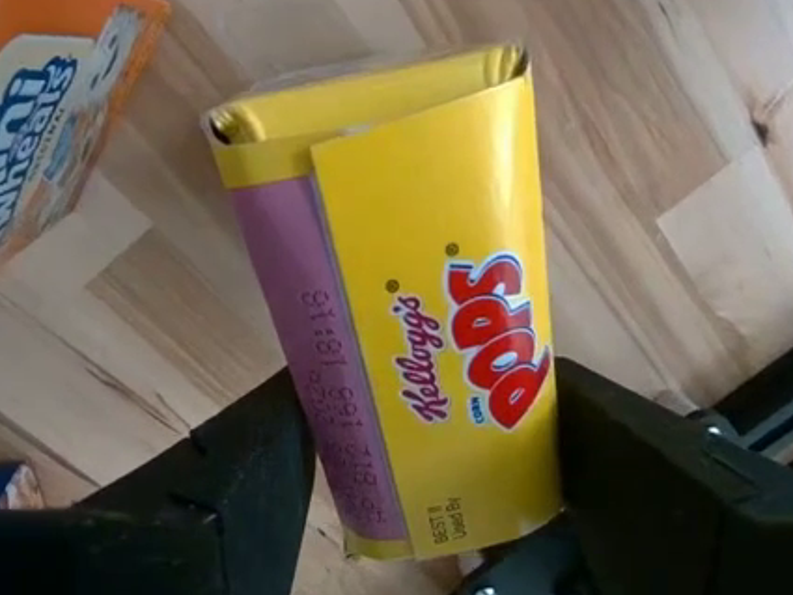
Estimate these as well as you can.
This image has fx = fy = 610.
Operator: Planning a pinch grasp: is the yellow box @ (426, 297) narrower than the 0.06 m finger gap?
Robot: Yes.
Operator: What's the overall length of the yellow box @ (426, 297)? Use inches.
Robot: 2.7 in.
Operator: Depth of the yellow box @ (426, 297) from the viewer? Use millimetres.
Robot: 77 mm.
